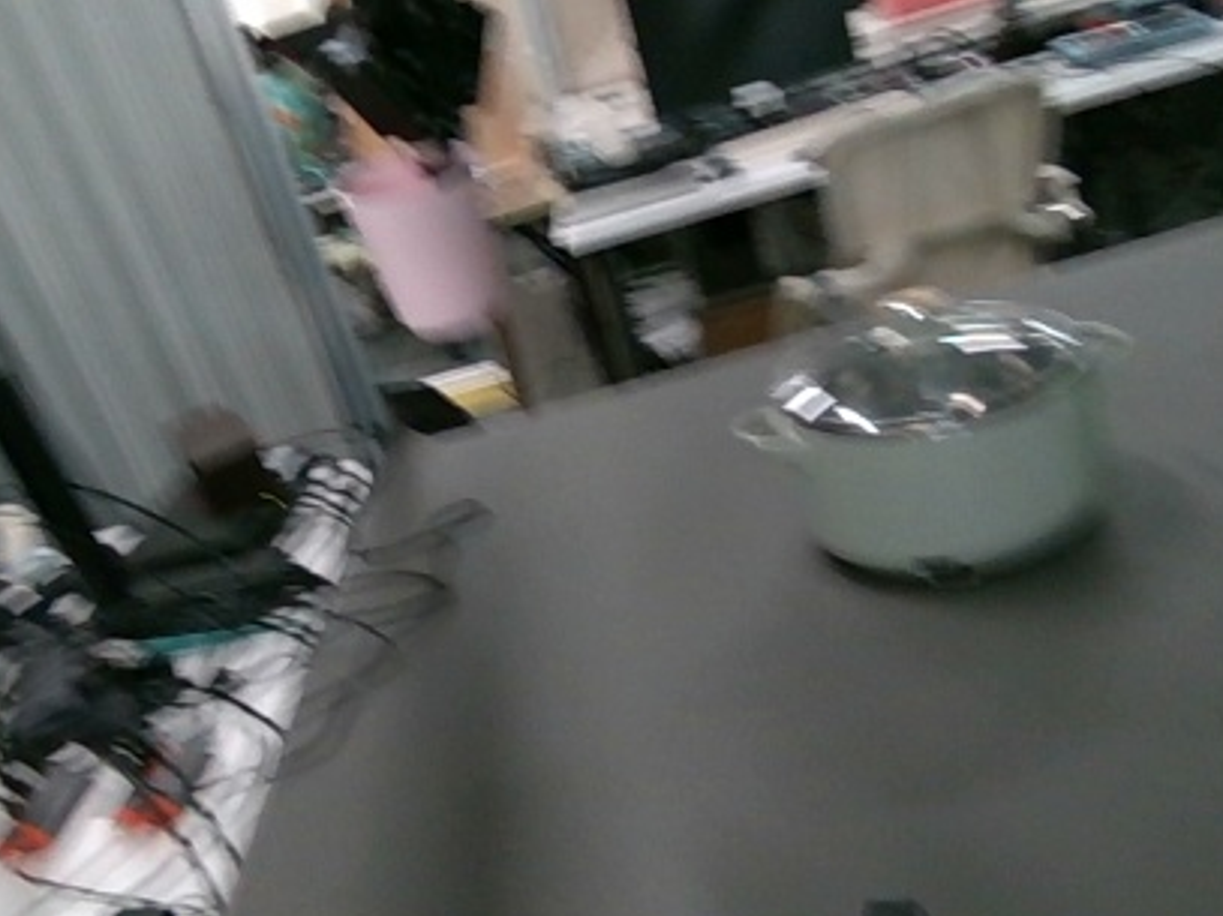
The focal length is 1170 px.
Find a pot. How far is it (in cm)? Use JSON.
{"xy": [945, 427], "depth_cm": 82.3}
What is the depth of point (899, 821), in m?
0.687
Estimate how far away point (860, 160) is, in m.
2.105
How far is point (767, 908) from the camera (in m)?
0.657
